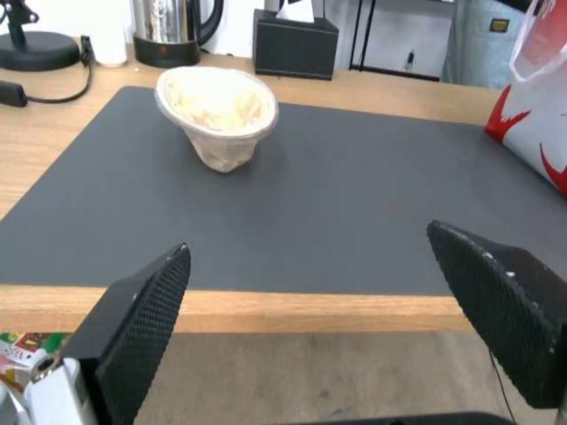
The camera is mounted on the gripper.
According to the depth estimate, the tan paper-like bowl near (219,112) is 43.2 cm from the camera.
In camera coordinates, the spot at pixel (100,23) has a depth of 56.9 cm.
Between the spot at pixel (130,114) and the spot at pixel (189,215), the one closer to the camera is the spot at pixel (189,215).
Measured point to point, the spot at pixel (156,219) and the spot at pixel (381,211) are 26.8 cm apart.
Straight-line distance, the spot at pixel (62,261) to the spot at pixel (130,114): 26.7 cm.
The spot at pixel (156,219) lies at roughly 30.5 cm from the camera.
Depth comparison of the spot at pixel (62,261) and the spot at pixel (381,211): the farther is the spot at pixel (381,211).
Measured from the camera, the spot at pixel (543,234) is 36.6 cm away.
